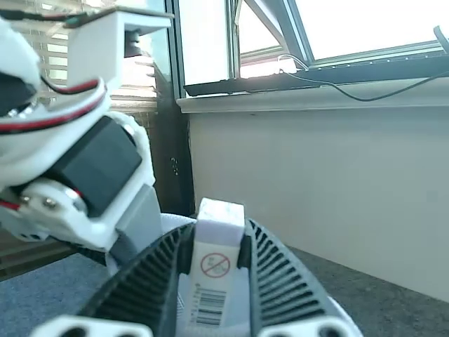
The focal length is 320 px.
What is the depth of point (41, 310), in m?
0.419
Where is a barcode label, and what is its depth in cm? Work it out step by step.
Position in the image: (211, 303)
Edge pixels: (198, 307), (222, 310)
Size in the image = √((222 - 198)² + (310 - 307)²) = 24 px
True size ≈ 1.0 cm
Depth = focal length · true size / size in the image = 320 · 1.0 / 24 = 13.3 cm
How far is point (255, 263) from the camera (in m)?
0.102
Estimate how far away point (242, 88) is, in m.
0.530
